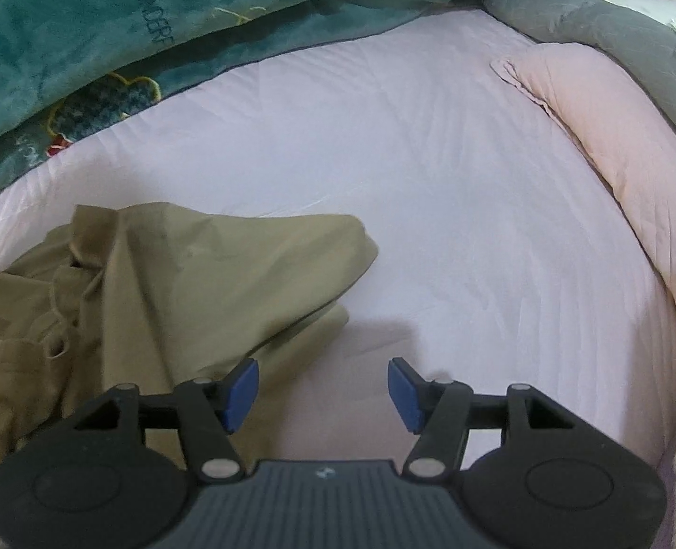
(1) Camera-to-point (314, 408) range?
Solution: About 20.6 cm.
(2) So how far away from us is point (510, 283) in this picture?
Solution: I'd say 24.5 cm.
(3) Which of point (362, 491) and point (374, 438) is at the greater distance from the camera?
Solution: Looks like point (374, 438).
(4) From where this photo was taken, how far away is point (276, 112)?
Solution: The camera is 33.4 cm from point (276, 112).
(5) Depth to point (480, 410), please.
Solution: 8.2 cm from the camera.
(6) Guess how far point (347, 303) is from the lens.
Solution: Estimated at 23.9 cm.
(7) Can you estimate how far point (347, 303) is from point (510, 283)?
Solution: That's roughly 12.6 cm.
